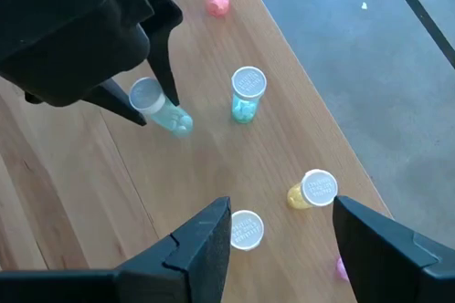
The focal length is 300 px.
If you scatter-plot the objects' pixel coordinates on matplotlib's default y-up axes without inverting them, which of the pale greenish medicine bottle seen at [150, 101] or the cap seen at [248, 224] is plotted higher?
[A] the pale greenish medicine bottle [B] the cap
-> B
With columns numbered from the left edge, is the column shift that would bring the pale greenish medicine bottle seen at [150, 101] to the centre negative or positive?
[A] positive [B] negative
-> A
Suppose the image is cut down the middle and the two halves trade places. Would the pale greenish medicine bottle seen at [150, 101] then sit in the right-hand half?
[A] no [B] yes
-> B
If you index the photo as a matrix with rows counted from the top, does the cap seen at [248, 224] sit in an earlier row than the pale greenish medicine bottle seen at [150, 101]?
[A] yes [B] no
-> B
